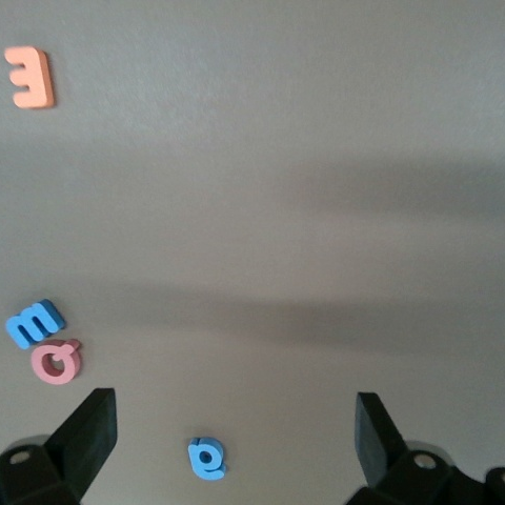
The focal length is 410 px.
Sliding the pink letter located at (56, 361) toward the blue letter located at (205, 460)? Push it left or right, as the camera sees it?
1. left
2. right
2. right
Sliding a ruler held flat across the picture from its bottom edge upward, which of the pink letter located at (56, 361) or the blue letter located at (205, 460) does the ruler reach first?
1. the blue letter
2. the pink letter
1. the blue letter
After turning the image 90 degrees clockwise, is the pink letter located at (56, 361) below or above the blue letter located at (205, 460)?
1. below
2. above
2. above
